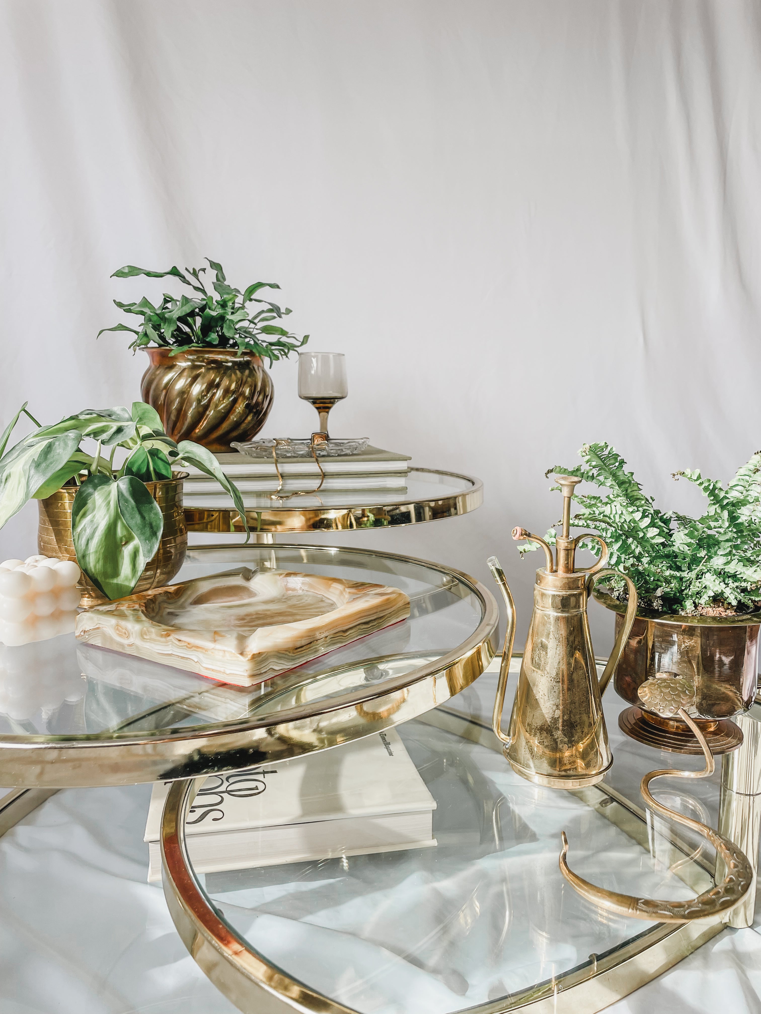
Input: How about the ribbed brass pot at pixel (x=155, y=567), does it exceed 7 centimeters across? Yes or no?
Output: yes
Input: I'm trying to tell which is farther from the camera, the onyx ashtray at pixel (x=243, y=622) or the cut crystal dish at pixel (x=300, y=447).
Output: cut crystal dish
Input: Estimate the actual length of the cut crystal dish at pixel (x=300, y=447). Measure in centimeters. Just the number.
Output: 15.6
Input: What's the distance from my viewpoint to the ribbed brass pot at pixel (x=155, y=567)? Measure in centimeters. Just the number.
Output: 92.6
